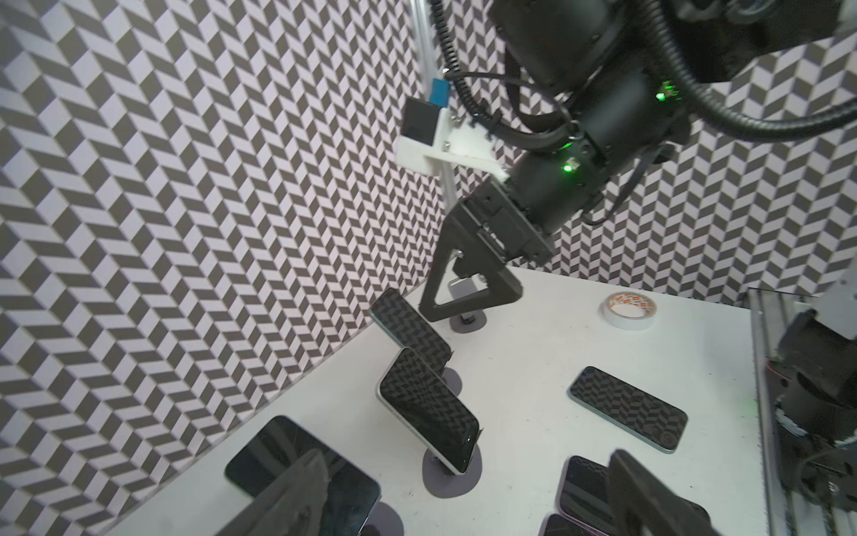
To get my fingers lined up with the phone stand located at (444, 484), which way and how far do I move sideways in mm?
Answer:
Left by 18mm
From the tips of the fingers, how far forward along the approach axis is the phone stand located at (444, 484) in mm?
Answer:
About 184mm
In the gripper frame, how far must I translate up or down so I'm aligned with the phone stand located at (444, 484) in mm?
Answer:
Down by 300mm
